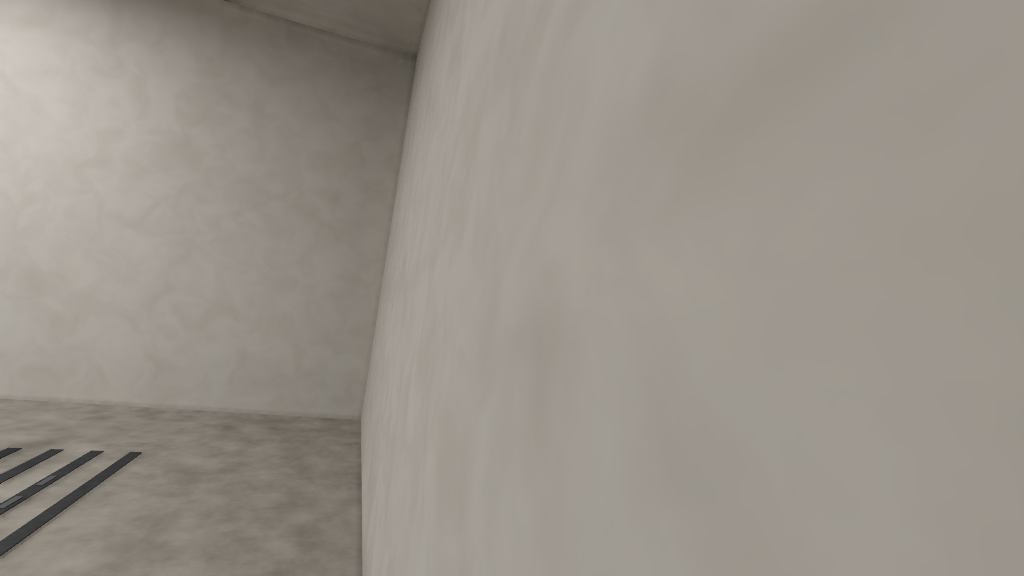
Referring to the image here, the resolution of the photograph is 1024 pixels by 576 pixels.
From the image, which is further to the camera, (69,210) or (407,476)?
(69,210)

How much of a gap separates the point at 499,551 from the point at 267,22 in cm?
711.0

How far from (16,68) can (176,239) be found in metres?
2.371

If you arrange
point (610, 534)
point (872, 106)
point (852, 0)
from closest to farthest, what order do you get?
point (872, 106), point (852, 0), point (610, 534)

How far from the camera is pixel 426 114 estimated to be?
336.5cm

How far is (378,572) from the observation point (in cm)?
207.9

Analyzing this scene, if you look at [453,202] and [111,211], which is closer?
[453,202]

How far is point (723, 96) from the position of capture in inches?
15.28

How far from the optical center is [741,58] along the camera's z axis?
1.229 feet

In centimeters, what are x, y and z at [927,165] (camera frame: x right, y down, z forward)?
(21.0, -6.2, 23.6)

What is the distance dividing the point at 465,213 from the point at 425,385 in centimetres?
62.4

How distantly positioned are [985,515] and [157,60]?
7465mm

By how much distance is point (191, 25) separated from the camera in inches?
222.58

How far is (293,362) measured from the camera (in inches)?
234.39

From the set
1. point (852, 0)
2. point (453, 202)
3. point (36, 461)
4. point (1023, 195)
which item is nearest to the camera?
point (1023, 195)

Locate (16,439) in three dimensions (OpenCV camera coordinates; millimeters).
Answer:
(-4285, 1310, 4043)

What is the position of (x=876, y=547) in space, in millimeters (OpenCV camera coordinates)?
(181, 129, 232)

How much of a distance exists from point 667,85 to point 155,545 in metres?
3.686

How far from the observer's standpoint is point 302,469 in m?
4.250

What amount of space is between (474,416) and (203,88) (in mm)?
6557

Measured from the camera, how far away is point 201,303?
18.532 ft

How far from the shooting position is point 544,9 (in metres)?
0.922

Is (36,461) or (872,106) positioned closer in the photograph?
(872,106)
